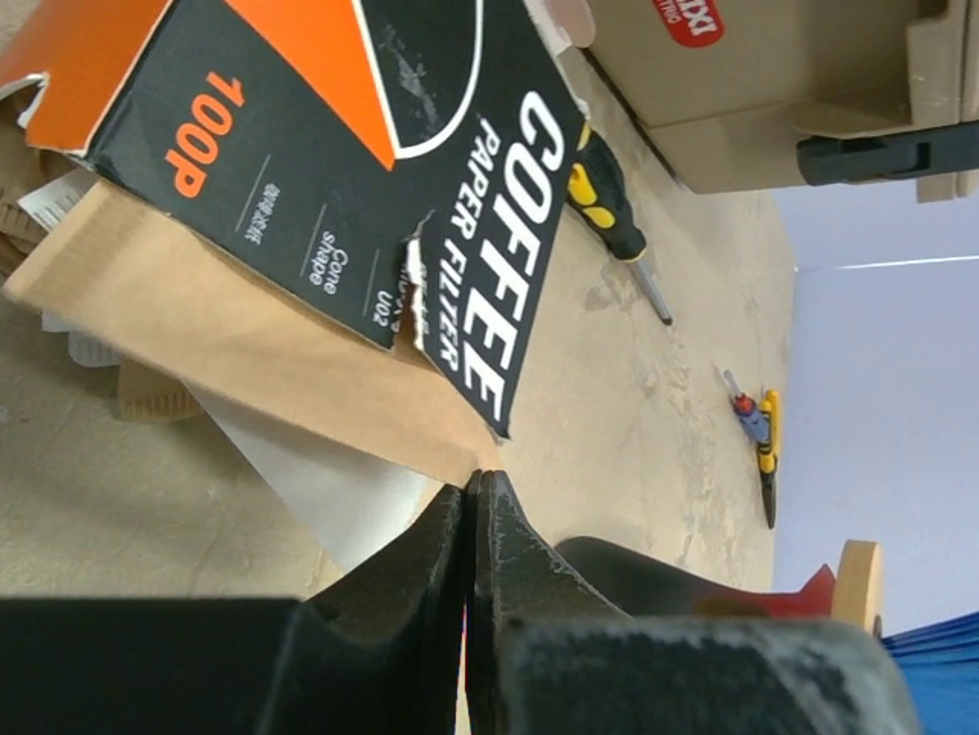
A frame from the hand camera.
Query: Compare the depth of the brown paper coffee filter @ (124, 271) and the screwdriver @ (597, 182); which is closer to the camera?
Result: brown paper coffee filter
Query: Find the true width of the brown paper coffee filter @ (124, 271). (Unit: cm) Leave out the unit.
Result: 2.3
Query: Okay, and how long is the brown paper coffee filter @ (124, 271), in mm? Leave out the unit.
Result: 110
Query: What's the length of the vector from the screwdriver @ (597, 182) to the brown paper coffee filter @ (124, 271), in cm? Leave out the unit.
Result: 24.9
